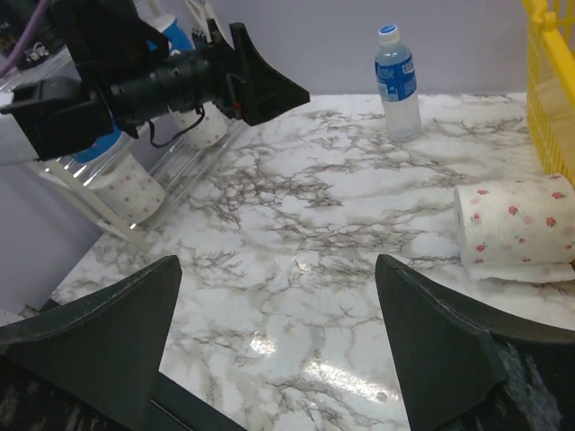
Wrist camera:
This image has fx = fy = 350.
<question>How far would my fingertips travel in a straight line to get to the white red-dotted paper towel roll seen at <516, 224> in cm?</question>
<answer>36.1 cm</answer>
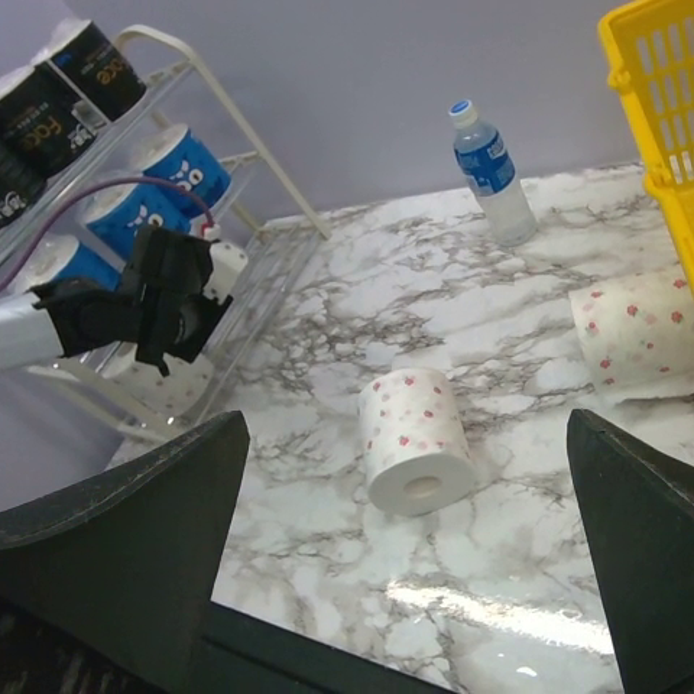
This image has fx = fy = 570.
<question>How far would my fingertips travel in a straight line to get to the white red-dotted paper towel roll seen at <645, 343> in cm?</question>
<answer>42.4 cm</answer>
